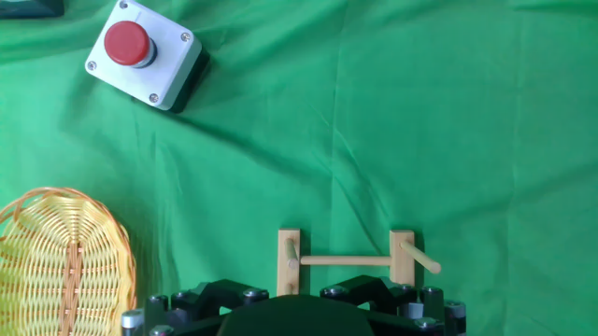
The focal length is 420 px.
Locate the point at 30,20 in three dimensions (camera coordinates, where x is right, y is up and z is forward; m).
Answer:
(-0.268, 0.143, 0.418)

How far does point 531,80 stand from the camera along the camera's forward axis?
0.430 m

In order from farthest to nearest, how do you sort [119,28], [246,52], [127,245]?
[246,52] → [127,245] → [119,28]

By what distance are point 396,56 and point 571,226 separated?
0.811 feet

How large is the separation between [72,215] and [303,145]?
23.2 cm

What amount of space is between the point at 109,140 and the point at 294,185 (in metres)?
0.189

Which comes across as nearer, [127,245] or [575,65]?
[127,245]

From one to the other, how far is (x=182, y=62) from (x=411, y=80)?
0.223m

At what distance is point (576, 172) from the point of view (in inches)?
16.94

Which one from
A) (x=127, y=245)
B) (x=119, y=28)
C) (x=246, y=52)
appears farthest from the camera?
(x=246, y=52)

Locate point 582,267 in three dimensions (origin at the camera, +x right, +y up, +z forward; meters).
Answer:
(0.285, -0.105, 0.430)

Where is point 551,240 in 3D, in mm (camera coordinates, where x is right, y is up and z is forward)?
(253, -77, 430)

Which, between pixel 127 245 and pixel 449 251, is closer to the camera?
pixel 127 245

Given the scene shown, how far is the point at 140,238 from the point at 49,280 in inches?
3.64

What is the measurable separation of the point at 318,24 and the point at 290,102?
0.271 ft

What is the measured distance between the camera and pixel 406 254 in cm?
41.3

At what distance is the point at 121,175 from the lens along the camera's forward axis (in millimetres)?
422

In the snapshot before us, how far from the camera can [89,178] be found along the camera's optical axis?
42.1cm

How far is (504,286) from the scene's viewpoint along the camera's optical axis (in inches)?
16.86

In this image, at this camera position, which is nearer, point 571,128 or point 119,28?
point 119,28

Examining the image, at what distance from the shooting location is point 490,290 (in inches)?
16.85

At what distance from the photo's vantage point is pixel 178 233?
423 millimetres

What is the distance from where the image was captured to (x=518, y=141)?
1.408 feet
